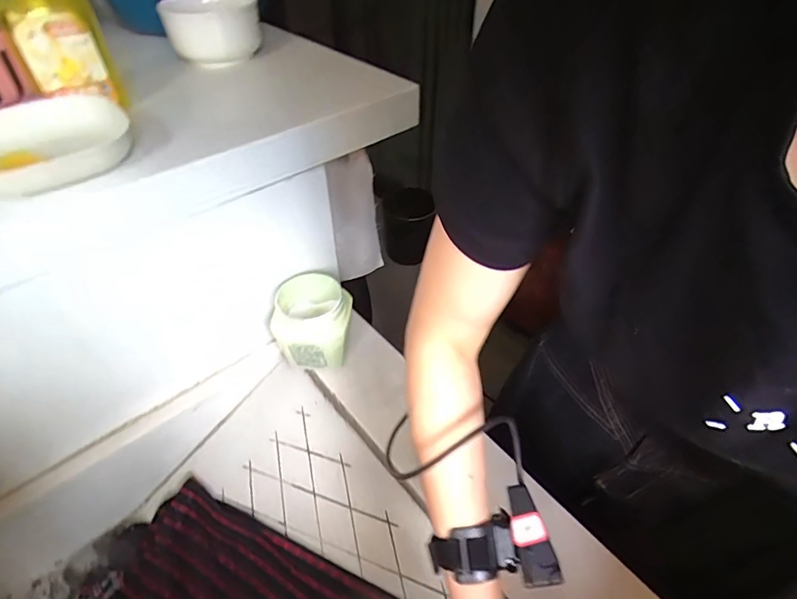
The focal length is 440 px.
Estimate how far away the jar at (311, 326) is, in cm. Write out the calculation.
Edge pixels: (312, 271), (312, 369)
True size ≈ 12.6 cm
Size in the image = 369 - 271 = 98 px
Distance from the camera = focal length · true size / size in the image = 440 · 12.6 / 98 = 56.6 cm
